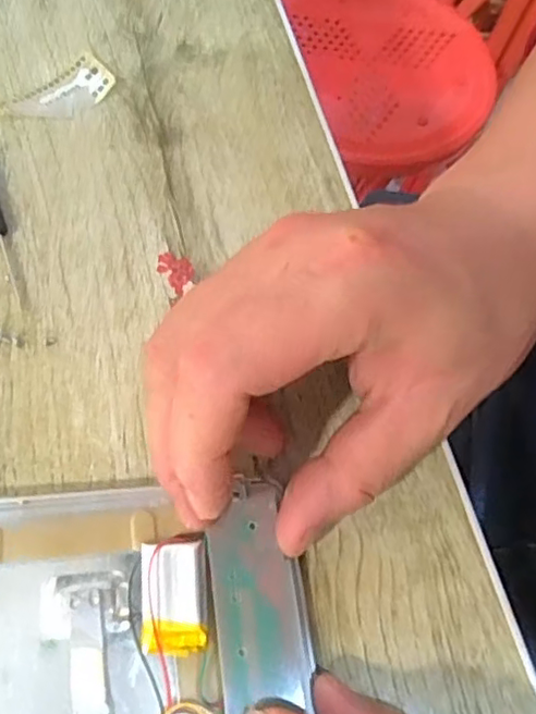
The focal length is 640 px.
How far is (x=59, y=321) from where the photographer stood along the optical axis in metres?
0.24

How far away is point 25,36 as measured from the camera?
281mm

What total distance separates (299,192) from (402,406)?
0.12m

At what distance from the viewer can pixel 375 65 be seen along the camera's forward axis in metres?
0.73

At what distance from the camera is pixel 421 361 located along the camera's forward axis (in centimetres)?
18.8

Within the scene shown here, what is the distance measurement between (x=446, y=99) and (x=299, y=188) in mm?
535

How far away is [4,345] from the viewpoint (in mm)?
229

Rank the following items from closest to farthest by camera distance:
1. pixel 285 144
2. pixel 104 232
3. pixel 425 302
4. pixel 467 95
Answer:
pixel 425 302 < pixel 104 232 < pixel 285 144 < pixel 467 95

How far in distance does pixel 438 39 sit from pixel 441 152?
6.66 inches

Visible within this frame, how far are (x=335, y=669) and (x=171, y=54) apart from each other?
26.0 cm

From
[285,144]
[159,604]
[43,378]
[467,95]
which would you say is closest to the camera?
[159,604]

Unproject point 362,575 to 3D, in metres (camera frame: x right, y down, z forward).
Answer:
(0.030, 0.072, 0.222)

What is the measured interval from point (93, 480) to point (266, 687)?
84mm

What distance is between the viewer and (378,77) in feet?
2.38

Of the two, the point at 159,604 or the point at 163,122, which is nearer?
the point at 159,604

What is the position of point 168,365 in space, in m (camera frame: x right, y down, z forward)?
(-0.028, 0.002, 0.174)

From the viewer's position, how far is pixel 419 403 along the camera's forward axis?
198 mm

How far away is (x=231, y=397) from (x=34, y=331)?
4.32 inches

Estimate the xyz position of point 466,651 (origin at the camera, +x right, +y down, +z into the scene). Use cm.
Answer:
(6.2, 9.4, 22.0)

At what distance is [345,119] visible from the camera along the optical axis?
0.69 meters

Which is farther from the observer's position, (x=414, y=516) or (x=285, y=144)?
(x=285, y=144)

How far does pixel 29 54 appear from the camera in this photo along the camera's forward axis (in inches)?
10.91

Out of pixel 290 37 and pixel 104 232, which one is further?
pixel 290 37
